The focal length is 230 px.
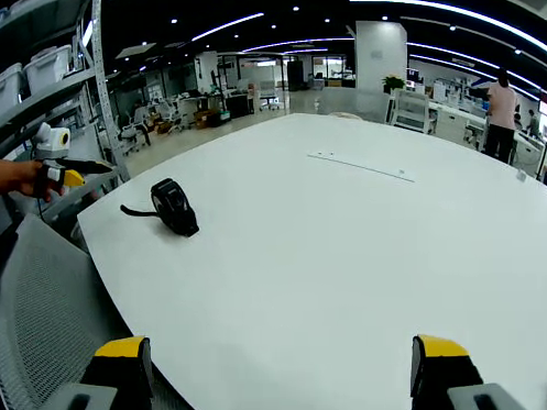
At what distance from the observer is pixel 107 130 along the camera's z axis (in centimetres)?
89.8

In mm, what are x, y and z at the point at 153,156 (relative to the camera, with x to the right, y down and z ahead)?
(-2021, -862, 3514)

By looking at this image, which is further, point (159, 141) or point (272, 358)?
point (159, 141)

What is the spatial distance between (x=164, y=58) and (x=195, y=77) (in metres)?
1.155

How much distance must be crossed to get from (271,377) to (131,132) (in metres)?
4.959

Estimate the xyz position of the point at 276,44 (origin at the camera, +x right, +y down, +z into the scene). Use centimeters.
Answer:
(3.6, -454.6, 540.7)

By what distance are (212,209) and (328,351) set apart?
33.1 centimetres

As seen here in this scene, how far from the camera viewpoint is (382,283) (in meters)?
0.259

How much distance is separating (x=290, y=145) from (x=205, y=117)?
4.455 metres

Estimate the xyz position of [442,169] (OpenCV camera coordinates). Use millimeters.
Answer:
(495, -120, 550)

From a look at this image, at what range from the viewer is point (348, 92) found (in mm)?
1227

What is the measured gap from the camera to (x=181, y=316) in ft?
0.797

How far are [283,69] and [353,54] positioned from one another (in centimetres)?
193.7

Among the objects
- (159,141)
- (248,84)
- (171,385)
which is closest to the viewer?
(171,385)

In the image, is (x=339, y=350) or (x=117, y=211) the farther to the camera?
(x=117, y=211)

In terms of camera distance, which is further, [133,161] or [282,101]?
[282,101]

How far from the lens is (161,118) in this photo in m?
4.722

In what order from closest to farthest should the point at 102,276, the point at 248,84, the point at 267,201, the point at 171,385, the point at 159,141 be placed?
the point at 171,385, the point at 102,276, the point at 267,201, the point at 159,141, the point at 248,84

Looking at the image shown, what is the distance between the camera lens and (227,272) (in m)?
0.302

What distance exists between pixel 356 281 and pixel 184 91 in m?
6.345

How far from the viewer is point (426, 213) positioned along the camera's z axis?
37.5 cm

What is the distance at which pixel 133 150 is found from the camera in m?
4.089

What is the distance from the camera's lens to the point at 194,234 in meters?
0.379
